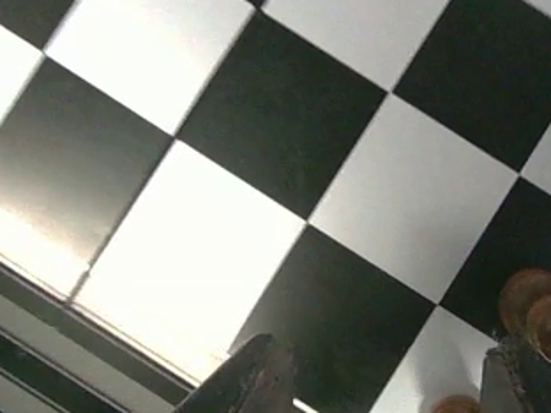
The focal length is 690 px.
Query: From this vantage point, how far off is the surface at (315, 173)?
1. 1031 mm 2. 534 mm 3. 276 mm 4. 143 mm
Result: 4
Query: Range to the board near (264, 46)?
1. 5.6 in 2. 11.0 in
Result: 1
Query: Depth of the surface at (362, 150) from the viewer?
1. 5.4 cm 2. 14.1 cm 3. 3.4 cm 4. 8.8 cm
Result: 2
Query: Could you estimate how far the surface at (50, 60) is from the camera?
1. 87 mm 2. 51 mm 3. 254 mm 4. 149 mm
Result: 4
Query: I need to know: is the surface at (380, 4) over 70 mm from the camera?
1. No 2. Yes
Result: 2
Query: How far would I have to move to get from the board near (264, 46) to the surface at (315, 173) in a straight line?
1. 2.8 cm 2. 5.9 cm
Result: 1
